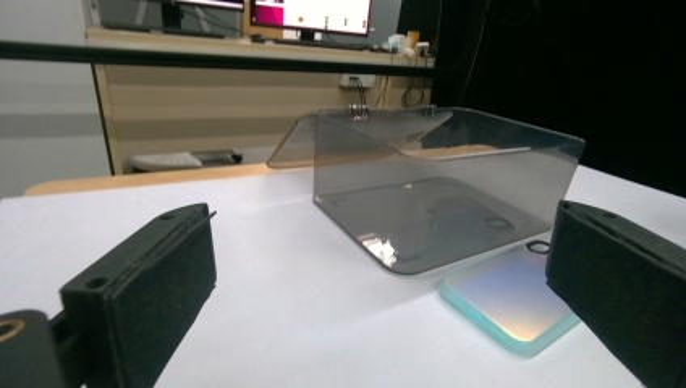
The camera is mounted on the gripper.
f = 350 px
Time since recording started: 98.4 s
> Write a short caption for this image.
A robot gripper faces a translucent grey plastic holder on a white table.
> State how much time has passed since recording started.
98.4 seconds have passed since recording started.
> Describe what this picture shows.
Two black gripper fingers reach over a white surface holding a bent, see-through grey plastic piece and a flat, shiny object with a pale teal edge, with a desk and monitors in the background.
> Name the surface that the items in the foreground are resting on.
They are resting on a flat white tabletop.
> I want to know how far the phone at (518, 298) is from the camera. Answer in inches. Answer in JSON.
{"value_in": 10.3}
